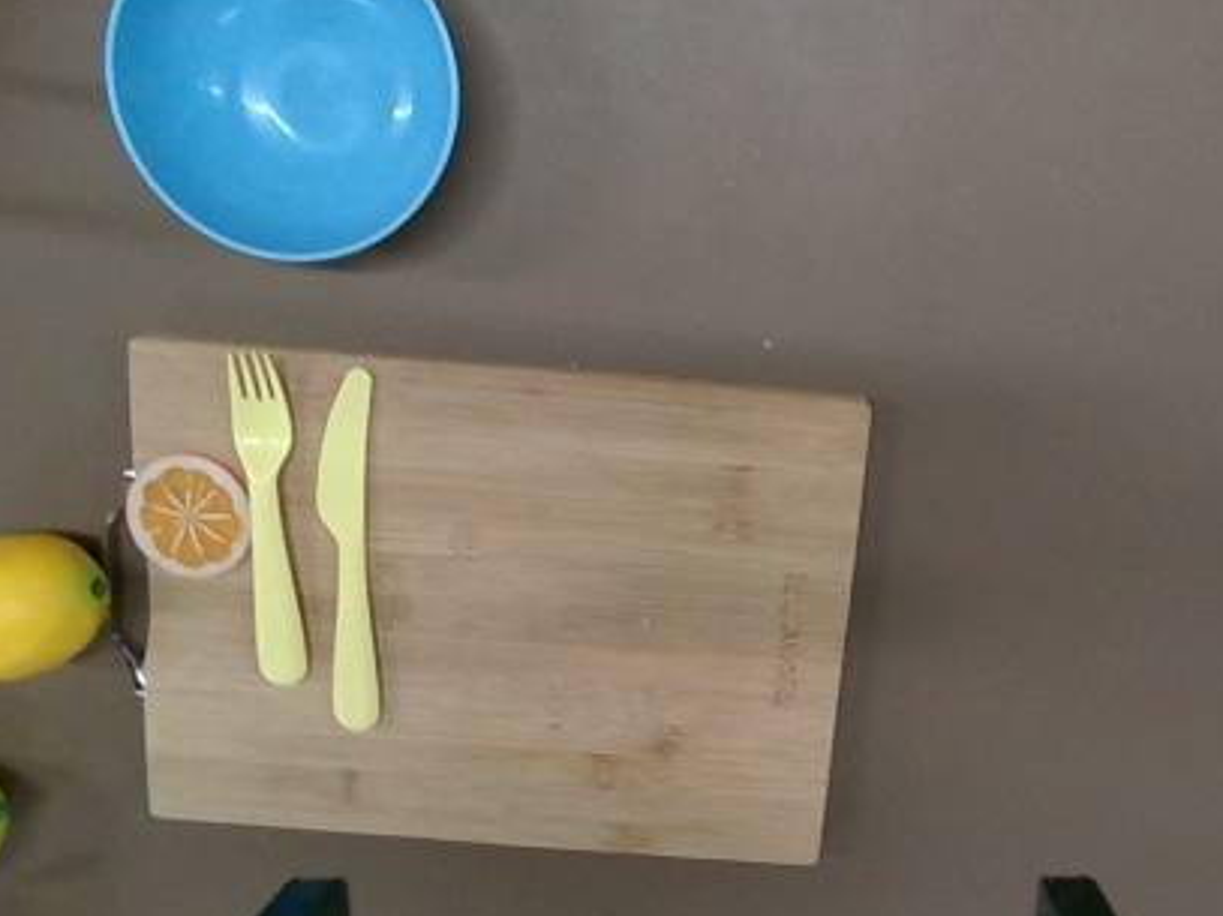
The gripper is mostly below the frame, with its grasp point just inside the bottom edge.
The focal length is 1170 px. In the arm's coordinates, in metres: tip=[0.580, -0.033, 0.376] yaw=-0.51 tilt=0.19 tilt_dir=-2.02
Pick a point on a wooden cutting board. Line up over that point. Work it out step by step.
Wooden cutting board: at (617, 554)
Where the gripper would land: (735, 366)
Gap right in the image ≈ -0.057 m
Gap up in the image ≈ -0.083 m
Image right, in the arm's axes = (cos(yaw), sin(yaw)) = (cos(-0.51), sin(-0.51)) = (0.873, -0.488)
Image up, in the arm's axes = (-sin(yaw), cos(yaw)) = (0.488, 0.873)
Move = gap right · image right + gap up · image up = -0.057 · (0.873, -0.488) + (-0.083) · (0.488, 0.873) = (-0.090, -0.045) m
Target = tip + move = (0.580, -0.033) + (-0.090, -0.045) = (0.490, -0.078) m
Length of the move = √((-0.090)² + (-0.045)²) = 0.101 m
Lined up before moving (within 0.02 m)? 0.101 ≥ 0.02, so no
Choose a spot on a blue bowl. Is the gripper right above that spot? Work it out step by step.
Blue bowl: at (283, 73)
Where the gripper would land: (735, 366)
Gap right in the image ≈ -0.183 m
Gap up in the image ≈ 0.131 m
Image right, in the arm's axes = (cos(yaw), sin(yaw)) = (cos(-0.51), sin(-0.51)) = (0.873, -0.488)
Image up, in the arm's axes = (-sin(yaw), cos(yaw)) = (0.488, 0.873)
Move = gap right · image right + gap up · image up = -0.183 · (0.873, -0.488) + 0.131 · (0.488, 0.873) = (-0.096, 0.204) m
Target = tip + move = (0.580, -0.033) + (-0.096, 0.204) = (0.484, 0.171) m
Length of the move = √((-0.096)² + 0.204²) = 0.225 m
Lined up (within 0.02 m)? 0.225 ≥ 0.02, so no
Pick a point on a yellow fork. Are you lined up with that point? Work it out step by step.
Yellow fork: at (262, 418)
Where the gripper would land: (735, 366)
Gap right in the image ≈ -0.209 m
Gap up in the image ≈ -0.014 m
Image right, in the arm's axes = (cos(yaw), sin(yaw)) = (cos(-0.51), sin(-0.51)) = (0.873, -0.488)
Image up, in the arm's axes = (-sin(yaw), cos(yaw)) = (0.488, 0.873)
Move = gap right · image right + gap up · image up = -0.209 · (0.873, -0.488) + (-0.014) · (0.488, 0.873) = (-0.189, 0.090) m
Target = tip + move = (0.580, -0.033) + (-0.189, 0.090) = (0.391, 0.057) m
Length of the move = √((-0.189)² + 0.090²) = 0.209 m
Lined up (within 0.02 m)? 0.209 ≥ 0.02, so no
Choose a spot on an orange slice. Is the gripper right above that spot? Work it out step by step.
Orange slice: at (190, 512)
Where the gripper would land: (735, 366)
Gap right in the image ≈ -0.247 m
Gap up in the image ≈ -0.056 m
Image right, in the arm's axes = (cos(yaw), sin(yaw)) = (cos(-0.51), sin(-0.51)) = (0.873, -0.488)
Image up, in the arm's axes = (-sin(yaw), cos(yaw)) = (0.488, 0.873)
Move = gap right · image right + gap up · image up = -0.247 · (0.873, -0.488) + (-0.056) · (0.488, 0.873) = (-0.243, 0.072) m
Target = tip + move = (0.580, -0.033) + (-0.243, 0.072) = (0.337, 0.039) m
Length of the move = √((-0.243)² + 0.072²) = 0.253 m
Lined up (within 0.02 m)? 0.253 ≥ 0.02, so no
